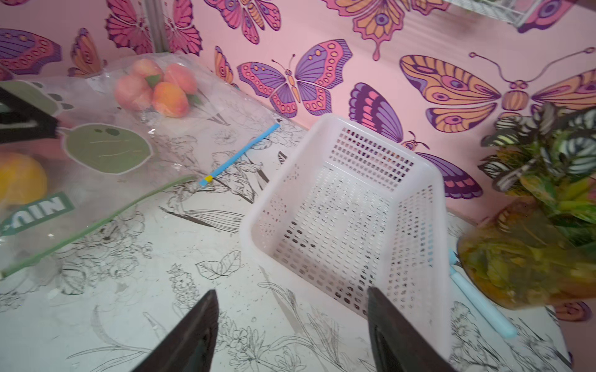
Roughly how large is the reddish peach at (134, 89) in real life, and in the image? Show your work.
True size ≈ 7.0 cm
Opposite edges: (129, 109), (138, 75)
Size in the image = √((138 - 129)² + (109 - 75)²) = 35 px
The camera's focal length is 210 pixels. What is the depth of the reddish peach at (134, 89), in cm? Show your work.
Distance from the camera = focal length × true size / size in the image = 210 × 7.0 / 35 = 42.0 cm
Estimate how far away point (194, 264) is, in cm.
31.4
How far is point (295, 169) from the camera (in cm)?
35.5
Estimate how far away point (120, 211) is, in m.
0.31
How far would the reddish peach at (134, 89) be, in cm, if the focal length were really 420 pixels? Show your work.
Distance from the camera = focal length × true size / size in the image = 420 × 7.0 / 35 = 84.0 cm
